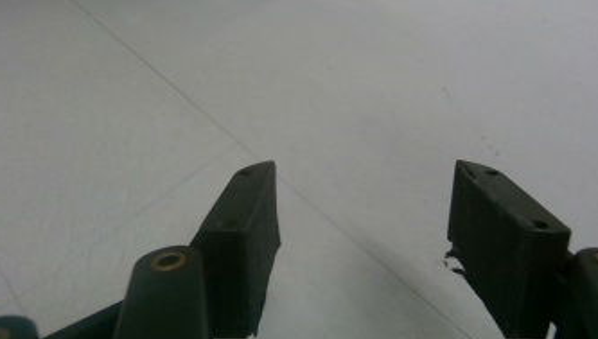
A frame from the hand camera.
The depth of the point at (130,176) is 163 mm.
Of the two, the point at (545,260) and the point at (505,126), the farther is the point at (505,126).
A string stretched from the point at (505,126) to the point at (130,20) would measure 208 mm.
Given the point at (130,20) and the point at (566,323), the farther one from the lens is the point at (130,20).
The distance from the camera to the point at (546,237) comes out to 63 mm.
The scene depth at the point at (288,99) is 183 mm.
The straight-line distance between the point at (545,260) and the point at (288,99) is 137 mm.
